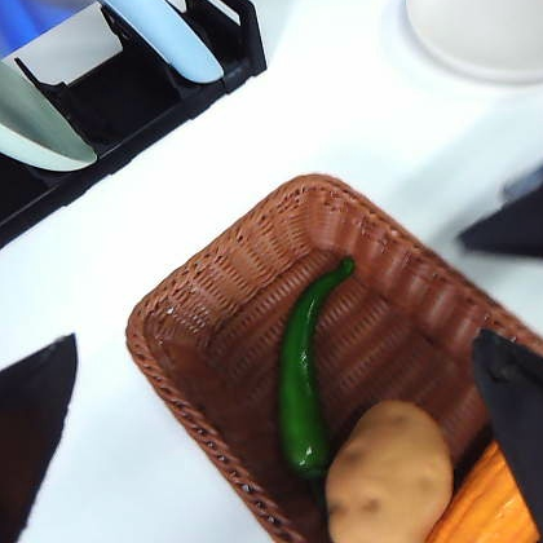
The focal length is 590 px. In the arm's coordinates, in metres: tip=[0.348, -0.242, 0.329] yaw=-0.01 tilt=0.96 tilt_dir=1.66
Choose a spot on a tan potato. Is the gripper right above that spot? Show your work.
Tan potato: pixel (387, 476)
Spot straight below the gripper: (338, 516)
Offset right in the picture ≈ 0.028 m
Offset up in the picture ≈ 0.018 m
Picture right, in the arm's axes = (cos(yaw), sin(yaw)) = (cos(-0.01), sin(-0.01)) = (1.000, -0.010)
Picture up, in the arm's axes = (-sin(yaw), cos(yaw)) = (0.010, 1.000)
Move = offset right × picture right + offset up × picture up = 0.028 × (1.000, -0.010) + 0.018 × (0.010, 1.000) = (0.028, 0.018) m
New position = tip + move = (0.348, -0.242) + (0.028, 0.018) = (0.376, -0.224) m
Length of the move = √(0.028² + 0.018²) = 0.033 m
Lined up (within 0.02 m)? 0.033 ≥ 0.02, so no
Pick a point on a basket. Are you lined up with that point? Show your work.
Basket: pixel (158, 362)
Spot straight below the gripper: (338, 516)
Offset right in the picture ≈ -0.113 m
Offset up in the picture ≈ 0.095 m
Picture right, in the arm's axes = (cos(yaw), sin(yaw)) = (cos(-0.01), sin(-0.01)) = (1.000, -0.010)
Picture up, in the arm's axes = (-sin(yaw), cos(yaw)) = (0.010, 1.000)
Move = offset right × picture right + offset up × picture up = -0.113 × (1.000, -0.010) + 0.095 × (0.010, 1.000) = (-0.112, 0.096) m
New position = tip + move = (0.348, -0.242) + (-0.112, 0.096) = (0.236, -0.146) m
Length of the move = √((-0.112)² + 0.096²) = 0.148 m
Lined up (within 0.02 m)? 0.148 ≥ 0.02, so no
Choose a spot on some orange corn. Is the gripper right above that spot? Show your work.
Orange corn: pixel (490, 507)
Spot straight below the gripper: (338, 516)
Offset right in the picture ≈ 0.080 m
Offset up in the picture ≈ 0.004 m
Picture right, in the arm's axes = (cos(yaw), sin(yaw)) = (cos(-0.01), sin(-0.01)) = (1.000, -0.010)
Picture up, in the arm's axes = (-sin(yaw), cos(yaw)) = (0.010, 1.000)
Move = offset right × picture right + offset up × picture up = 0.080 × (1.000, -0.010) + 0.004 × (0.010, 1.000) = (0.080, 0.003) m
New position = tip + move = (0.348, -0.242) + (0.080, 0.003) = (0.428, -0.239) m
Length of the move = √(0.080² + 0.003²) = 0.080 m
Lined up (within 0.02 m)? 0.080 ≥ 0.02, so no
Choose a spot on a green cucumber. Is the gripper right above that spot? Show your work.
Green cucumber: pixel (300, 378)
Spot straight below the gripper: (338, 516)
Offset right in the picture ≈ -0.022 m
Offset up in the picture ≈ 0.089 m
Picture right, in the arm's axes = (cos(yaw), sin(yaw)) = (cos(-0.01), sin(-0.01)) = (1.000, -0.010)
Picture up, in the arm's axes = (-sin(yaw), cos(yaw)) = (0.010, 1.000)
Move = offset right × picture right + offset up × picture up = -0.022 × (1.000, -0.010) + 0.089 × (0.010, 1.000) = (-0.021, 0.089) m
New position = tip + move = (0.348, -0.242) + (-0.021, 0.089) = (0.327, -0.153) m
Length of the move = √((-0.021)² + 0.089²) = 0.091 m
Lined up (within 0.02 m)? 0.091 ≥ 0.02, so no
